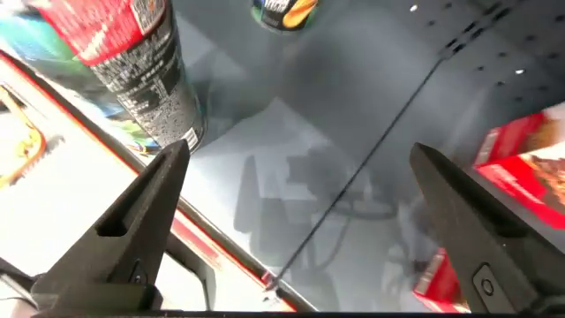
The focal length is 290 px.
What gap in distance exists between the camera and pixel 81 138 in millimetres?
248

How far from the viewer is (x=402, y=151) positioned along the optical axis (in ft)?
0.942

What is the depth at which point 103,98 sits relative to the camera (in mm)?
127

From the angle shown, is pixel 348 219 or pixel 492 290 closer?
pixel 492 290

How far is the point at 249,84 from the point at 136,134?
0.136m

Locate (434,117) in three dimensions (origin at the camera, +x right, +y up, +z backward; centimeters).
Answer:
(16.4, 4.4, -30.5)

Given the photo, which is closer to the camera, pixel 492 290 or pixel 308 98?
pixel 492 290

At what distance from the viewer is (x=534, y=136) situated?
233 mm

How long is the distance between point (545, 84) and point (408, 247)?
221mm

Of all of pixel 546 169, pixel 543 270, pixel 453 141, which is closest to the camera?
pixel 543 270

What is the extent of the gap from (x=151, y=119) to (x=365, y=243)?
200 mm

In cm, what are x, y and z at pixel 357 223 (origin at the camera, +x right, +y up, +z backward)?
(6.9, -5.9, -25.9)

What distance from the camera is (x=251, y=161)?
0.849 ft

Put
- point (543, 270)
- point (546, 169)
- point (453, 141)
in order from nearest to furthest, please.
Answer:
point (543, 270) → point (546, 169) → point (453, 141)

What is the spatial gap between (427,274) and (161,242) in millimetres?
238

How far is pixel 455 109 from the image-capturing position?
31.1cm

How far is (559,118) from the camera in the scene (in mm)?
220

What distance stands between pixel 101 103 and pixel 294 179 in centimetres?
16.6

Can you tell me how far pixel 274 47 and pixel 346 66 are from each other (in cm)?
7.9

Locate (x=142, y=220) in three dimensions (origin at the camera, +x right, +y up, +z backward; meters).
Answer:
(-0.039, -0.017, -0.081)

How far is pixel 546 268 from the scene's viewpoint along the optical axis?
6.6 cm

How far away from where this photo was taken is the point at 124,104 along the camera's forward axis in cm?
13.6

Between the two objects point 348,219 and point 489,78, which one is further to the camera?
point 489,78
